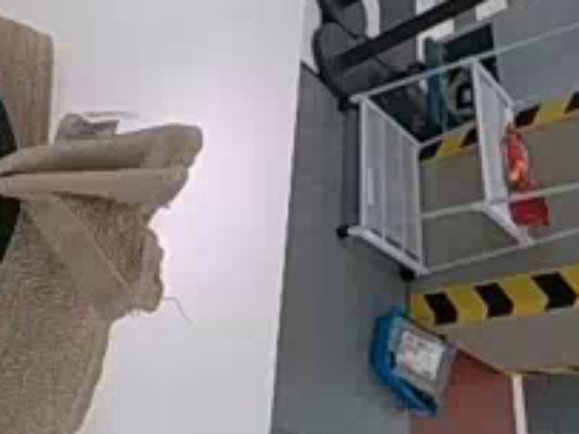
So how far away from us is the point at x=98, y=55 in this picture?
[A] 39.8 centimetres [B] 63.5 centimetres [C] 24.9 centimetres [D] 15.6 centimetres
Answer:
[A] 39.8 centimetres
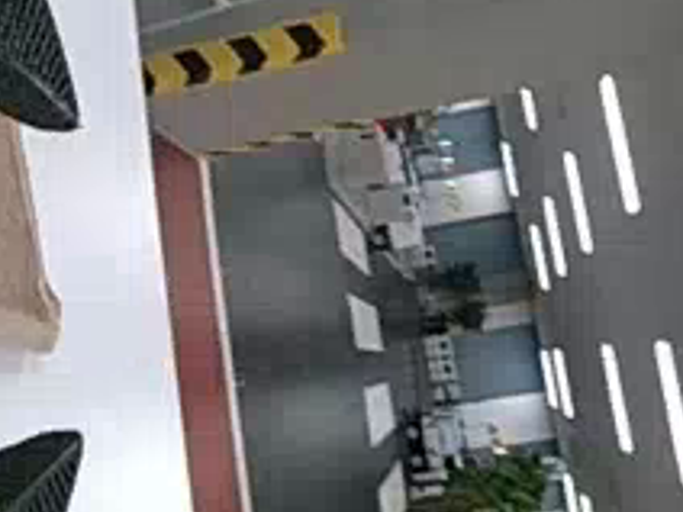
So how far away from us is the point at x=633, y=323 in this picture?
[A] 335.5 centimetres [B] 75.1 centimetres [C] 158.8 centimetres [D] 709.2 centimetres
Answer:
[D] 709.2 centimetres
